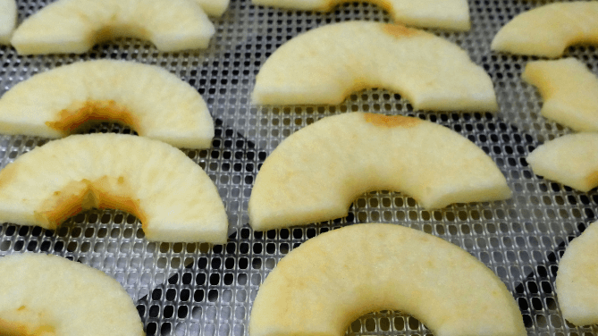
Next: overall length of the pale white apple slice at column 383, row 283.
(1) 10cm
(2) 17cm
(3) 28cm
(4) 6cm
4
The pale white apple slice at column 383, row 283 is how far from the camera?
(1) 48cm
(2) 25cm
2
